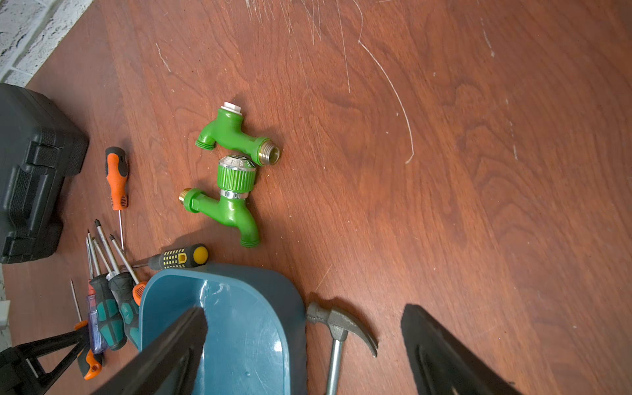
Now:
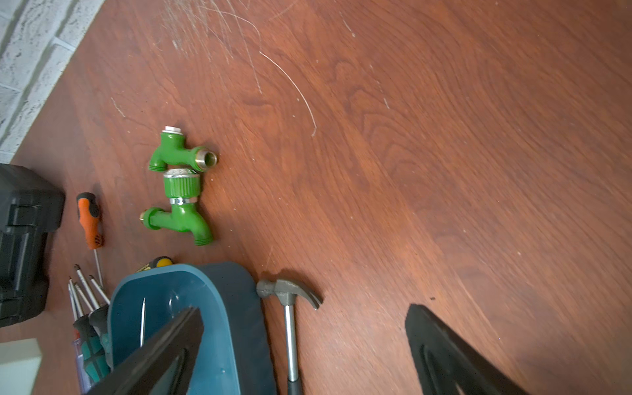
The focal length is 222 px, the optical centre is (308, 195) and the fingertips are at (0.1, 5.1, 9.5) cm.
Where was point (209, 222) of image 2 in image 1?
[258, 222]
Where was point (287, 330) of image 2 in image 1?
[332, 362]
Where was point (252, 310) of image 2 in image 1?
[300, 336]
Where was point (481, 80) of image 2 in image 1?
out of view
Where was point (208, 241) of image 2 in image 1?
[256, 244]
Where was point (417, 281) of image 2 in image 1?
[497, 360]
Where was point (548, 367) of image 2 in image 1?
out of view
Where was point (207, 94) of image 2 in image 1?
[278, 74]
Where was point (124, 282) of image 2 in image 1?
[164, 274]
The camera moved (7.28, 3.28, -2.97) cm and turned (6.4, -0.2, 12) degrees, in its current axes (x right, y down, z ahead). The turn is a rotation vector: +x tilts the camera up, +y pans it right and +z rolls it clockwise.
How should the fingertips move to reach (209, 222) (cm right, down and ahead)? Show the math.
In image 1: (258, 222)
Lens distortion: small
Corrected for the turn = (258, 222) rotated by (-6.4, 0.2, -12) degrees = (267, 257)
Parallax in x = 267 - 209 = 58 px
Pixels from centre = 267 - 308 = -41 px
Depth = (focal length * move right - pixels from centre * move ahead) / parallax = (222 * 7.28 - (-41) * (-2.97)) / 58 = (1616.16 - 121.77) / 58 = 1494.39 / 58 = 25.8 cm
Right of the camera ~ -11.5 cm
Down from the camera ~ 2.9 cm
Offset = (right, down, depth) - fingertips = (-11.5, 2.9, 25.8) - (0.1, 5.1, 9.5) = (-11.6, -2.2, 16.3) cm
Between the fingers? no
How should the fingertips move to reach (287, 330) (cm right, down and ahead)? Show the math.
In image 1: (332, 362)
Lens distortion: small
Corrected for the turn = (332, 362) rotated by (-6.4, 0.2, -12) degrees = (375, 395)
Parallax in x = 375 - 287 = 88 px
Pixels from centre = 375 - 308 = 67 px
Depth = (focal length * move right - pixels from centre * move ahead) / parallax = (222 * 7.28 - 67 * (-2.97)) / 88 = (1616.16 - (-198.99)) / 88 = 1815.15 / 88 = 20.6 cm
Right of the camera ~ -2.0 cm
Down from the camera ~ 11.6 cm
Offset = (right, down, depth) - fingertips = (-2.0, 11.6, 20.6) - (0.1, 5.1, 9.5) = (-2.1, 6.5, 11.1) cm
Between the fingers? no
